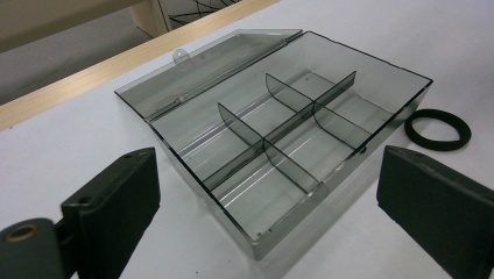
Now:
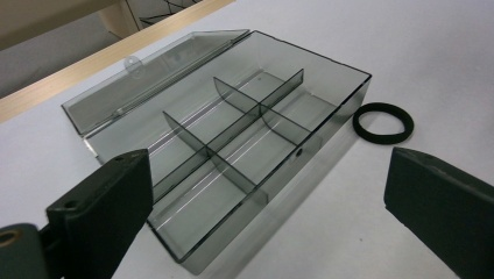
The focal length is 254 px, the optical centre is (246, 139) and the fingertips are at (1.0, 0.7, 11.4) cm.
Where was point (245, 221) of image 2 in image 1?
[305, 213]
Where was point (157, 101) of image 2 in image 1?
[212, 93]
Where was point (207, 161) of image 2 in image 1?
[261, 153]
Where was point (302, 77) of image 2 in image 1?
[353, 79]
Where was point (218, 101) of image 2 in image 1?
[267, 98]
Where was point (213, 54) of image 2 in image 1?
[268, 51]
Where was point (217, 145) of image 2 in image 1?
[272, 139]
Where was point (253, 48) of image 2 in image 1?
[304, 48]
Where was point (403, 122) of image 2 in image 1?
[458, 130]
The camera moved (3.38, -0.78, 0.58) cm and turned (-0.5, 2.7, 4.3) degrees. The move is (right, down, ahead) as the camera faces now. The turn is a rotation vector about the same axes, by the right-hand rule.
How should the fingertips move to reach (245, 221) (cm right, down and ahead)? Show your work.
Same point in image 1: (305, 213)
Lens distortion: small
With the camera's turn undone = (305, 213) rotated by (0.5, -2.7, -4.3) degrees = (298, 206)
Parallax in x = 298 − 245 = 53 px
Pixels from centre = 298 − 246 = 52 px
Depth = (focal length × move right − pixels from centre × move ahead) ÷ parallax = (254 × 3.38 − 52 × 0.58) ÷ 53 = (858.52 − 30.16) ÷ 53 = 828.36 ÷ 53 = 15.6 cm
Right of the camera = (x − centre x) × depth ÷ focal length = (245 − 246) × 15.6 ÷ 254 = -0.1 cm
Down from the camera = (y − centre y) × depth ÷ focal length = (221 − 139) × 15.6 ÷ 254 = 5.0 cm
From the fingertips = (right, down, depth) − fingertips = (-0.1, 5.0, 15.6) − (1.0, 0.7, 11.4) = (-1.1, 4.3, 4.2) cm
Between the fingers? no
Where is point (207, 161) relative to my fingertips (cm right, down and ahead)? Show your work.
Same point in image 1: (261, 153)
Lens distortion: small
With the camera's turn undone = (261, 153) rotated by (0.5, -2.7, -4.3) degrees = (250, 150)
Parallax in x = 250 − 207 = 43 px
Pixels from centre = 250 − 246 = 4 px
Depth = (focal length × move right − pixels from centre × move ahead) ÷ parallax = (254 × 3.38 − 4 × 0.58) ÷ 43 = (858.52 − 2.32) ÷ 43 = 856.2 ÷ 43 = 19.9 cm
Right of the camera = (x − centre x) × depth ÷ focal length = (207 − 246) × 19.9 ÷ 254 = -3.1 cm
Down from the camera = (y − centre y) × depth ÷ focal length = (161 − 139) × 19.9 ÷ 254 = 1.7 cm
From the fingertips = (right, down, depth) − fingertips = (-3.1, 1.7, 19.9) − (1.0, 0.7, 11.4) = (-4.1, 1.0, 8.5) cm
Between the fingers? no
